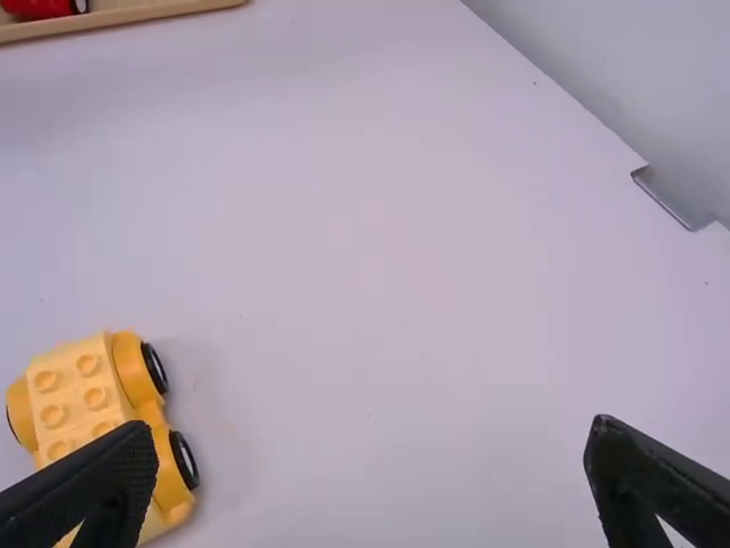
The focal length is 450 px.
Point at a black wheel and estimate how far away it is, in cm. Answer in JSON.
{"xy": [180, 450], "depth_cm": 19.1}
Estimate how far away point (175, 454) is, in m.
0.19
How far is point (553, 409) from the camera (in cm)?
24.2
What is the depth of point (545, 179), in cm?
34.0
